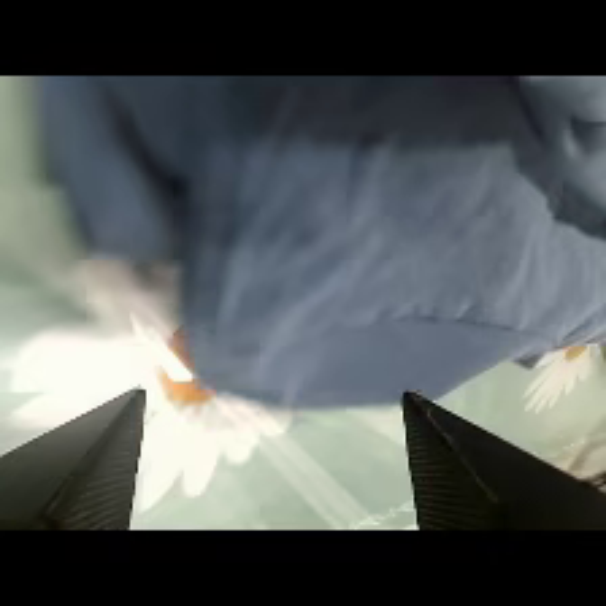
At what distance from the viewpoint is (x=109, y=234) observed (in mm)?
164

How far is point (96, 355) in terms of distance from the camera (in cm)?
17.8

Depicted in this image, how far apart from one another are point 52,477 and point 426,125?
0.18m

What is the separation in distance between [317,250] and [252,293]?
28 mm

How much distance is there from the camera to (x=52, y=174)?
14.7 cm

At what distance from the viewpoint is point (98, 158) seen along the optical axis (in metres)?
0.15

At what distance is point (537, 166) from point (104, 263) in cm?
20.3

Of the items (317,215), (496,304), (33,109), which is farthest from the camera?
(496,304)

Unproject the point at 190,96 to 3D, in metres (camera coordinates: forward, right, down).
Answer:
(0.160, -0.023, -0.054)

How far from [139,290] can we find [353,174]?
0.267 feet

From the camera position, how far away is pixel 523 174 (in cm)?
28.0

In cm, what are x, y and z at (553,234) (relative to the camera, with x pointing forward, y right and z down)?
(32.5, 13.5, -4.0)

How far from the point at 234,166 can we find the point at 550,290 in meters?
0.24

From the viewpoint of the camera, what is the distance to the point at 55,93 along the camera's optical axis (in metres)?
0.14

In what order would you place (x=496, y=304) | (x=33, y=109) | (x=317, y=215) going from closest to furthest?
1. (x=33, y=109)
2. (x=317, y=215)
3. (x=496, y=304)

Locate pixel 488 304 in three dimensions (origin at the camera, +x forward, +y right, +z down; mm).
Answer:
(316, 100, -4)

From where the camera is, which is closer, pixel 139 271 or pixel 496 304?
pixel 139 271

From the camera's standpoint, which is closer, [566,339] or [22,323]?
[22,323]

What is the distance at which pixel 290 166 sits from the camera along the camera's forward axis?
193mm

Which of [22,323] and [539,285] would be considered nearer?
[22,323]

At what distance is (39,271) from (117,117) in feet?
0.14

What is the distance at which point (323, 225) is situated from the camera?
0.705ft

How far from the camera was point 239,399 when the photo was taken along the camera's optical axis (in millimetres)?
228
